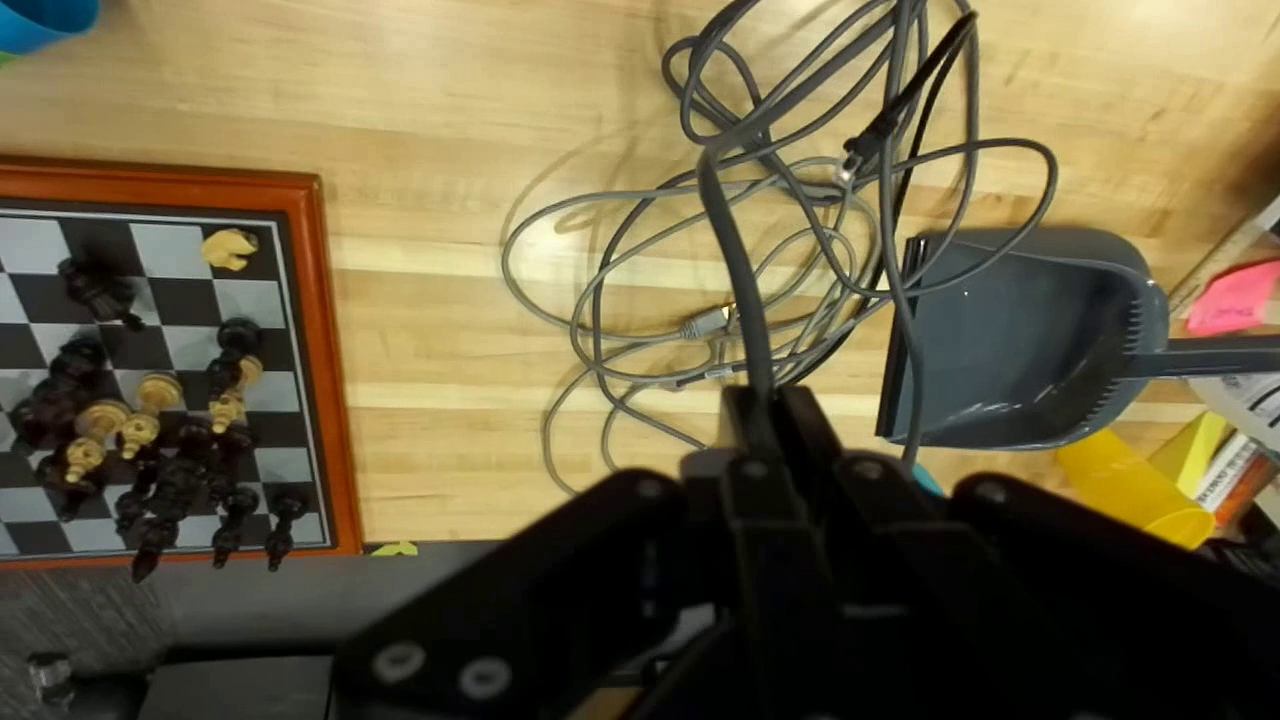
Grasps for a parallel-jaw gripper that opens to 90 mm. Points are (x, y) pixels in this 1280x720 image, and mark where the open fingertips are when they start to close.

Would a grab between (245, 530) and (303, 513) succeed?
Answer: No

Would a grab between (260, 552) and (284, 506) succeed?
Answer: Yes

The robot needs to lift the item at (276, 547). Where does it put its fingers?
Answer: [[254, 535], [309, 527]]

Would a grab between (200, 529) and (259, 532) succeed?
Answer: Yes

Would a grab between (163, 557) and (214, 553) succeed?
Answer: No

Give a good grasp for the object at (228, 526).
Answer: [[204, 532], [255, 527]]

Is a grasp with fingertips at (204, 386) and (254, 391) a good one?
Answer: Yes

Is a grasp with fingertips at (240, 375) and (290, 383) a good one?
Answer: No

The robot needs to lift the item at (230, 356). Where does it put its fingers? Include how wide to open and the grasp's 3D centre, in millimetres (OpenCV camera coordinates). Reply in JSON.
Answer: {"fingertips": [[197, 376], [264, 379]], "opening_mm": 40, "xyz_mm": [-270, 12, 484]}

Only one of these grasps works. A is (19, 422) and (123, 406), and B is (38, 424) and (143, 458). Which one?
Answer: B

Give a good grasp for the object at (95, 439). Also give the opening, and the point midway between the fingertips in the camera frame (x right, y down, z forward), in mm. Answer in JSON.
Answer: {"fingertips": [[57, 431], [125, 453]], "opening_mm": 41, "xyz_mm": [-372, 56, 497]}

